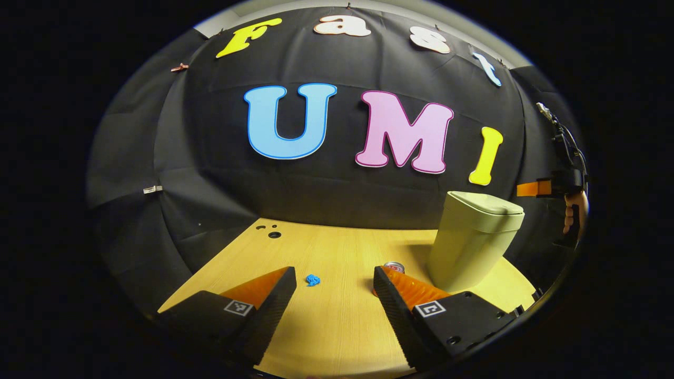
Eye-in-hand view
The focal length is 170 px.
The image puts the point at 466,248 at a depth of 288 millimetres.
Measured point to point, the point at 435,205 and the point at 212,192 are 991 millimetres apart.
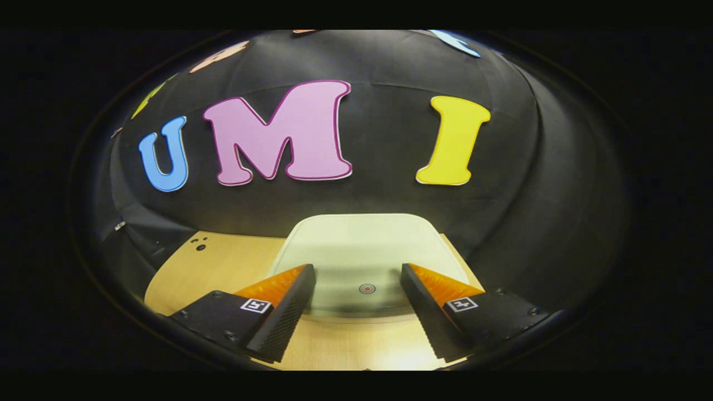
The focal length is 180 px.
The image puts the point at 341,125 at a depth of 335 millimetres.
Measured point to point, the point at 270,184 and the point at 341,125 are 241 millimetres apart.
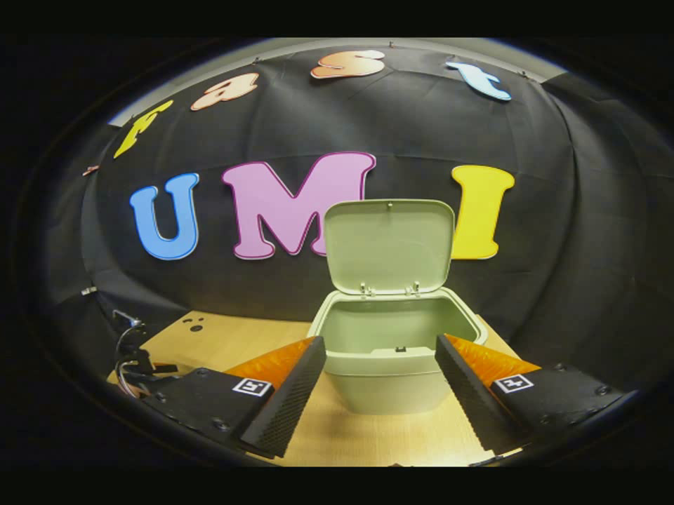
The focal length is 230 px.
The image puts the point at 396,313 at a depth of 406 millimetres.
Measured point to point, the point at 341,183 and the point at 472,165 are 303 millimetres apart.
